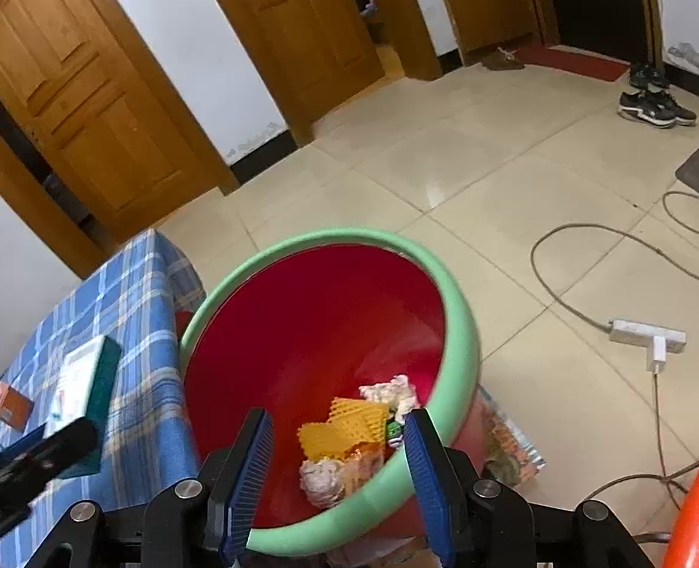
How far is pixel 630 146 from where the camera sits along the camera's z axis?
1.01m

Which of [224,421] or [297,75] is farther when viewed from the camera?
[297,75]

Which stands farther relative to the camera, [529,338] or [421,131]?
[421,131]

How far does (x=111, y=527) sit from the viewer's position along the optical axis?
5.7cm

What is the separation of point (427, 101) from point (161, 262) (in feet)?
5.64

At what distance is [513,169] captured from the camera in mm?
1132

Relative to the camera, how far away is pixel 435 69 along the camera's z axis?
190.9 cm

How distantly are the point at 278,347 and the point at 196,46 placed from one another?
159.5 cm

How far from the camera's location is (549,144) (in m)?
1.16

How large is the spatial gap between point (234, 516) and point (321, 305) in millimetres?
291

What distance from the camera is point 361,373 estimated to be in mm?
436

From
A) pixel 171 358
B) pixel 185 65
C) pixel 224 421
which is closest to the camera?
pixel 171 358

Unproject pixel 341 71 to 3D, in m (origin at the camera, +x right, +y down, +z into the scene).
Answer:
(-0.043, -1.317, 2.031)

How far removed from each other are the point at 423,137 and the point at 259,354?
1.37 m

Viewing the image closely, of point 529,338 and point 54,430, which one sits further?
point 529,338

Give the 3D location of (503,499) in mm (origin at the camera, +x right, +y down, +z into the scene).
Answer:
(33, 45, 64)

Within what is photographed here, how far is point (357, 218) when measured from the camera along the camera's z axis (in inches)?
49.02

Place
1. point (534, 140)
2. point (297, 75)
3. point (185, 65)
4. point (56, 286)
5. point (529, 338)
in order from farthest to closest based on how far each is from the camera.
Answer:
point (297, 75) → point (56, 286) → point (185, 65) → point (534, 140) → point (529, 338)

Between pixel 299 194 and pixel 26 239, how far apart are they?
1.41 metres

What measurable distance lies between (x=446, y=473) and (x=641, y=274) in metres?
0.94

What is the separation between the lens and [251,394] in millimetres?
352

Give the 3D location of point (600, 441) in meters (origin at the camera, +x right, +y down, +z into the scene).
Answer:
(0.472, 0.278, 0.530)

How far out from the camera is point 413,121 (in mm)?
1598
